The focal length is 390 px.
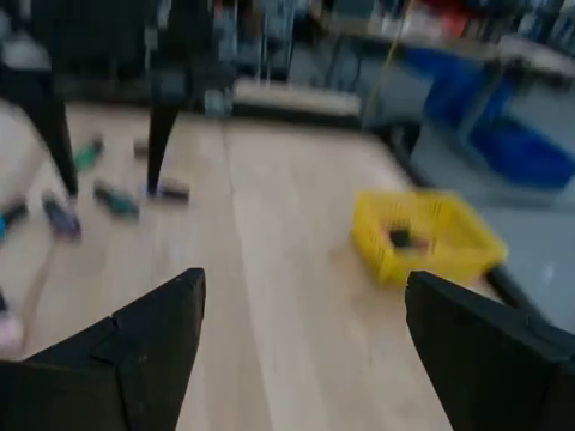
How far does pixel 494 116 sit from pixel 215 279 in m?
3.505

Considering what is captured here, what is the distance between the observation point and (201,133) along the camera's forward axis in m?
0.608

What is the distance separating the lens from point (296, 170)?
0.589 meters

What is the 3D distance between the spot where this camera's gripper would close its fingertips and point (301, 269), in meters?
0.320

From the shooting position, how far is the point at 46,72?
0.230 meters

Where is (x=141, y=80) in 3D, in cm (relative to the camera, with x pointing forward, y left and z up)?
(25.1, 9.7, 9.0)

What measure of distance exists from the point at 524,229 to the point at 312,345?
2.433m

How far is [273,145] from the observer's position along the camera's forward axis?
0.632 metres

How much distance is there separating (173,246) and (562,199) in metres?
3.174

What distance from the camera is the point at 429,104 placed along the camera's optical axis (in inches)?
134.32

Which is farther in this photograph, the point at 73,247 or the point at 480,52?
the point at 480,52

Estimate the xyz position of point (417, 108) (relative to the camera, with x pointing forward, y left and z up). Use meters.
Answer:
(3.430, -1.129, 0.936)

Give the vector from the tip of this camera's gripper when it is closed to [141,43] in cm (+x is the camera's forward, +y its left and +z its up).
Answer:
(10.9, 8.9, 11.9)

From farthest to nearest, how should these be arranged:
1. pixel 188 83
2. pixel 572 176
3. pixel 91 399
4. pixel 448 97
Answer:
pixel 448 97
pixel 572 176
pixel 188 83
pixel 91 399

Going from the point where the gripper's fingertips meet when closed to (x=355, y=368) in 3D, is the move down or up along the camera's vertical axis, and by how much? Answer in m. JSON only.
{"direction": "down", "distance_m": 0.118}

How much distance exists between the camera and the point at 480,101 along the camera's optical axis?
2.882 meters

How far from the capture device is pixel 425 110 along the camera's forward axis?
341.1cm

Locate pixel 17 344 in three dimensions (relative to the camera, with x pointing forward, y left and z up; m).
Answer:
(0.278, 0.206, -0.098)

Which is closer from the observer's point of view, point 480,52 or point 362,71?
point 480,52

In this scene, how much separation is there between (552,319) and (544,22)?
149.82 inches

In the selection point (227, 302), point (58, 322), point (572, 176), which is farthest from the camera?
point (572, 176)

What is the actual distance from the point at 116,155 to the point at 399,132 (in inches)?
20.29

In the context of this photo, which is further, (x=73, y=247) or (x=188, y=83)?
(x=73, y=247)

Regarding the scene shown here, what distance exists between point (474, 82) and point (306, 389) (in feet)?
10.825

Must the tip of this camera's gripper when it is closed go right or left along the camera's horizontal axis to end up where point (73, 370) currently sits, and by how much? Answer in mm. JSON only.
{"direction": "left", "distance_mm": 30}

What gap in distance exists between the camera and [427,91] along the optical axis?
152.07 inches

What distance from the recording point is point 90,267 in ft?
1.174
